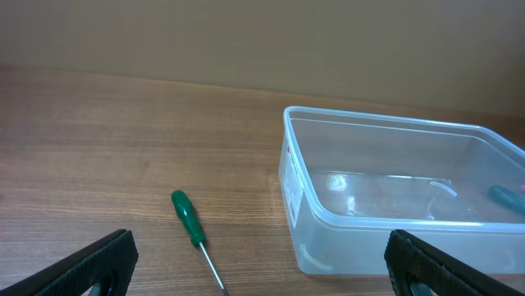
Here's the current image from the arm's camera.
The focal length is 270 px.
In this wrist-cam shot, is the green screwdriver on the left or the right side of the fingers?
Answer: left
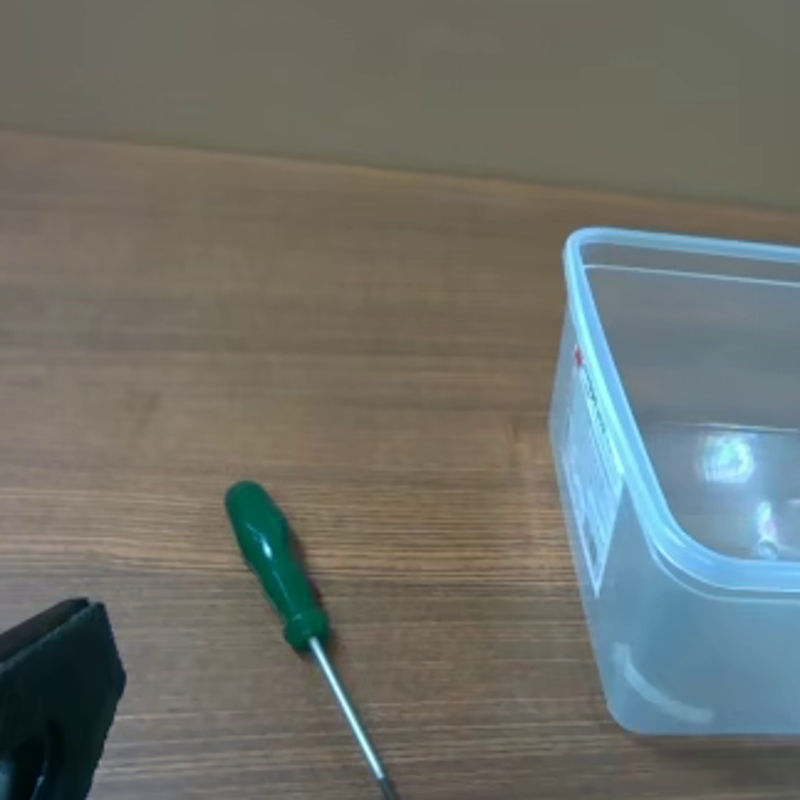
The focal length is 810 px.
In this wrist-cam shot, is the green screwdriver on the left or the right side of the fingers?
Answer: left
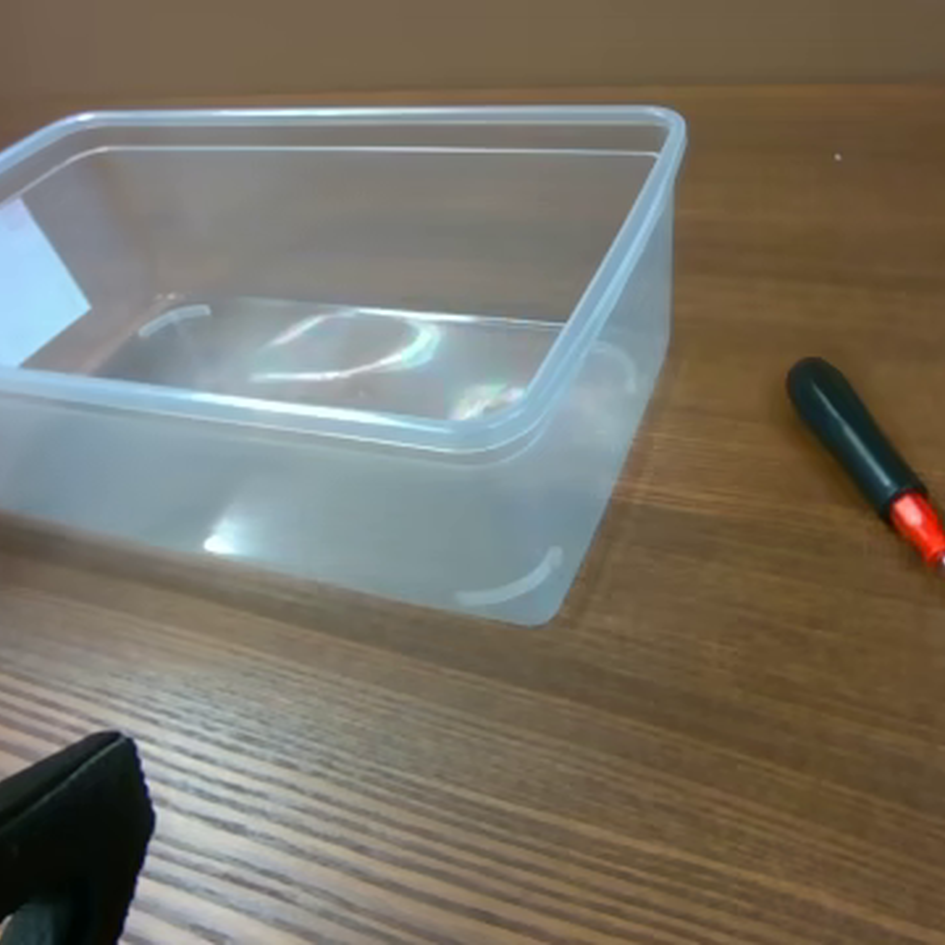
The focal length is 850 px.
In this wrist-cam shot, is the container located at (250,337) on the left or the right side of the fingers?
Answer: left
